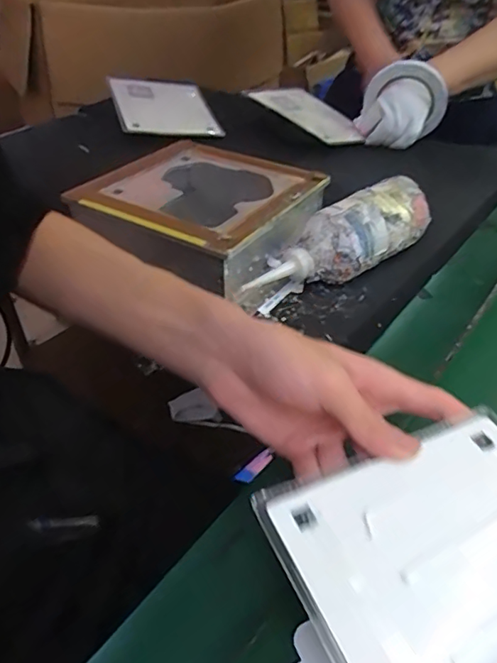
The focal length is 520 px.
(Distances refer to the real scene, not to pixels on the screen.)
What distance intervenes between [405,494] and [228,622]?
0.113m

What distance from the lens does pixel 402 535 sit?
0.252 m

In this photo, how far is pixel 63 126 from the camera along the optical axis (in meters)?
0.779

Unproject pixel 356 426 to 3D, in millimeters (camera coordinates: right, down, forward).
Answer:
(57, 51, 279)

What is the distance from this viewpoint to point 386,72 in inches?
29.03

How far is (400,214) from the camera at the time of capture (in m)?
0.516

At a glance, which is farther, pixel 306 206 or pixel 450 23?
pixel 450 23

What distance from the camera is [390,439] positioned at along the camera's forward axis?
0.921 ft

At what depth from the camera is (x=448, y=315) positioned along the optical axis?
458 mm

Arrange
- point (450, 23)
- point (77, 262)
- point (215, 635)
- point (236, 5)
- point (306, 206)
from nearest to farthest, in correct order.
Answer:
point (215, 635), point (77, 262), point (306, 206), point (450, 23), point (236, 5)

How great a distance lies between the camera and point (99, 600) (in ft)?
1.361

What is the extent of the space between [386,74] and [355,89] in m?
0.216

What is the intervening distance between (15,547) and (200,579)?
193 mm

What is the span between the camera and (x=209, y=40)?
1.195 meters

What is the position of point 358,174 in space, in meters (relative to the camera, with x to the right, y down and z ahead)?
(0.149, -0.211, 0.706)

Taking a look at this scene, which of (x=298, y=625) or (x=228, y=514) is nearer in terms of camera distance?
(x=298, y=625)

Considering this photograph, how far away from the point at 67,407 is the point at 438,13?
0.819 metres

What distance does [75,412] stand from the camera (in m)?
0.498

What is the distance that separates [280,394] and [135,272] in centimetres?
14.4

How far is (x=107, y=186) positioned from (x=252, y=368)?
0.343 meters

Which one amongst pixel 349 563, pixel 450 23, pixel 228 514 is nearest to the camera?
pixel 349 563

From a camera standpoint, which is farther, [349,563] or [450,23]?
[450,23]

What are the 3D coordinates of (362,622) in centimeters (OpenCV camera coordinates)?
(4.8, 12.3, 22.2)
